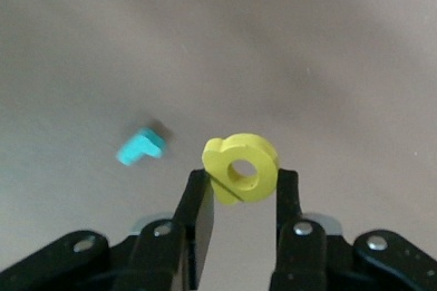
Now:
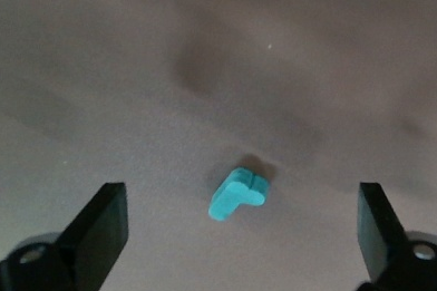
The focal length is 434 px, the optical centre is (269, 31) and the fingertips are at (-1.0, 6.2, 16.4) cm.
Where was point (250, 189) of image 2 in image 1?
[152, 144]
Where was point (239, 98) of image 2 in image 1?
[159, 75]
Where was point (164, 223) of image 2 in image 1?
[81, 161]
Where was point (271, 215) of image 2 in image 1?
[162, 166]
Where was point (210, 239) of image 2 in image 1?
[113, 178]
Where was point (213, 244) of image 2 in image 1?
[115, 183]
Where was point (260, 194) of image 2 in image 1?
[158, 148]
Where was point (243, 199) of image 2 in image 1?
[145, 150]
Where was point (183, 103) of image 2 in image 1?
[119, 73]
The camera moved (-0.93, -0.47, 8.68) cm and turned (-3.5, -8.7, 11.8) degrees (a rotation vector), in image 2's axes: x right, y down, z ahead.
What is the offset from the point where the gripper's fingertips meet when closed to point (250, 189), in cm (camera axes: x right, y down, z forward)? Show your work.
In image 1: (152, 144)
Lens distortion: small
Without the rotation = (152, 144) rotated by (3.5, 8.7, -11.8) degrees = (243, 128)
Shift in y = 128 - 189 = -61 px
Pixels from centre = 128 - 31 = 97 px
Depth = (focal length * move down - pixels from centre * move ahead) / shift = (434 * (-0.47) - 97 * 8.68) / (-61) = (-203.98 - 841.96) / (-61) = -1045.94 / (-61) = 17.1 cm
Right of the camera = (x - centre x) * depth / focal length = (250 - 269) * 17.1 / 434 = -0.7 cm
Down from the camera = (y - centre y) * depth / focal length = (189 - 31) * 17.1 / 434 = 6.2 cm
Offset = (right, down, depth) - fingertips = (-0.7, 6.2, 17.1) - (-1.0, 6.2, 16.4) = (0.3, 0.0, 0.7) cm
Between the fingers? maybe
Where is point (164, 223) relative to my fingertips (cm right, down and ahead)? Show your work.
In image 1: (81, 161)
Lens distortion: small
Without the rotation = (81, 161) rotated by (3.5, 8.7, -11.8) degrees = (182, 154)
Shift in y = 154 - 223 = -69 px
Pixels from centre = 154 - 31 = 123 px
Depth = (focal length * move down - pixels from centre * move ahead) / shift = (434 * (-0.47) - 123 * 8.68) / (-69) = (-203.98 - 1067.64) / (-69) = -1271.62 / (-69) = 18.4 cm
Right of the camera = (x - centre x) * depth / focal length = (164 - 269) * 18.4 / 434 = -4.5 cm
Down from the camera = (y - centre y) * depth / focal length = (223 - 31) * 18.4 / 434 = 8.1 cm
Offset = (right, down, depth) - fingertips = (-4.5, 8.1, 18.4) - (-1.0, 6.2, 16.4) = (-3.5, 1.9, 2.0) cm
Between the fingers? no
